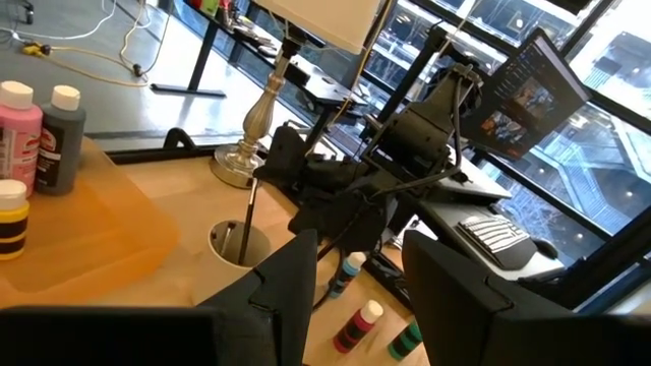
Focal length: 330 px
Would the gripper have to move left or right to meet the paintbrush at (247, 226)?
=> I'm going with left.
What would it take, sideways and vertically, for the arm to point at the cup at (236, 244) in inches? Round it.
=> Shift 6 in left and 7 in down.
Say the depth of the paintbrush at (247, 226). Measure in inches. Round it.
=> 18 in from the camera.
